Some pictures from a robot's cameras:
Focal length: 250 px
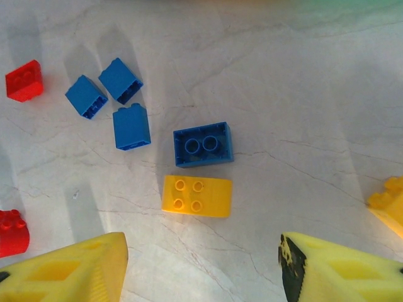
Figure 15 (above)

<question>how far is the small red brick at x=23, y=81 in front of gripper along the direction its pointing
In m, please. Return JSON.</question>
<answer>{"result_m": 0.231}</answer>
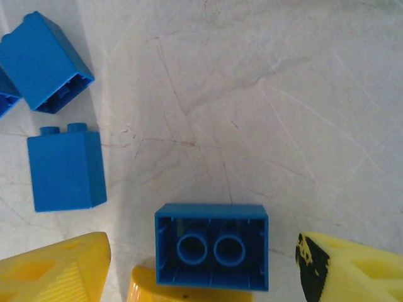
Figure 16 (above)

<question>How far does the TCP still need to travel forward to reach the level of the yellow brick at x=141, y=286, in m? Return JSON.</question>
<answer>{"result_m": 0.009}</answer>
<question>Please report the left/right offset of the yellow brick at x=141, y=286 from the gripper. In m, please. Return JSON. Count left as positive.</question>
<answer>{"left_m": 0.028}</answer>
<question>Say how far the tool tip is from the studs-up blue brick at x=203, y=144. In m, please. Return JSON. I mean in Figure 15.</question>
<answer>{"result_m": 0.125}</answer>
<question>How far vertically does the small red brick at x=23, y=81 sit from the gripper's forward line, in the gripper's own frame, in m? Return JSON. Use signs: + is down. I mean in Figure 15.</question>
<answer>{"down_m": -0.019}</answer>
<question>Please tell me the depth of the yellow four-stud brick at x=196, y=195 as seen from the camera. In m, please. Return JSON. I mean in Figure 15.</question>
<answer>{"result_m": 0.207}</answer>
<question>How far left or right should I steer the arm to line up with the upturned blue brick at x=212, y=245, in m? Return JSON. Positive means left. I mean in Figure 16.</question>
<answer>{"left_m": -0.004}</answer>
